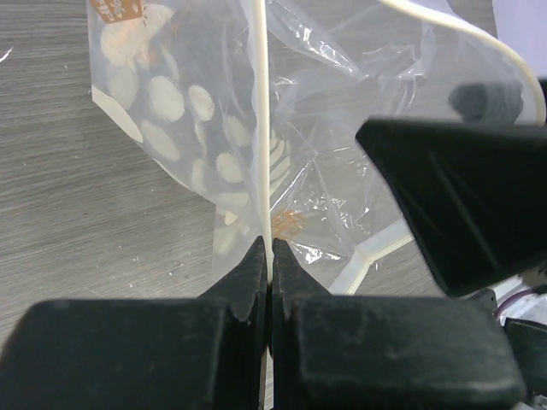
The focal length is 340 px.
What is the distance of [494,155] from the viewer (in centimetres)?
10.8

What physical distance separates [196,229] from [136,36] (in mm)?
176

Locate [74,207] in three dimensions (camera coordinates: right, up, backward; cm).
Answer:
(-16.4, -0.1, -27.3)

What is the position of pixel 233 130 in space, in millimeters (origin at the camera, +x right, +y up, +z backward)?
(-36, 69, -303)

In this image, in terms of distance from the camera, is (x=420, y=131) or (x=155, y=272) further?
(x=155, y=272)

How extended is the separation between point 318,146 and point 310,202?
6.4 centimetres

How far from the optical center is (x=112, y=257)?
0.934 feet

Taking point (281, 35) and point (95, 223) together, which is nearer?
point (95, 223)

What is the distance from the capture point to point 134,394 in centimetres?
2.9

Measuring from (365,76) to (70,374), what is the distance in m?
0.44

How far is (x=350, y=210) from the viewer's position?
39.7 cm

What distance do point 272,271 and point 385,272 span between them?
36.0cm

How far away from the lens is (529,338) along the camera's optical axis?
0.37 meters

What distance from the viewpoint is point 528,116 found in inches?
6.58

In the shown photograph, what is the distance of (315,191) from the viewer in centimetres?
37.6

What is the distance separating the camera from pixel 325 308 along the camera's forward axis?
0.03 metres

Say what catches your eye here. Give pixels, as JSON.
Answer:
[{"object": "zipper", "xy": [262, 102]}]

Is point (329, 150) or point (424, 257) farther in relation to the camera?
point (329, 150)
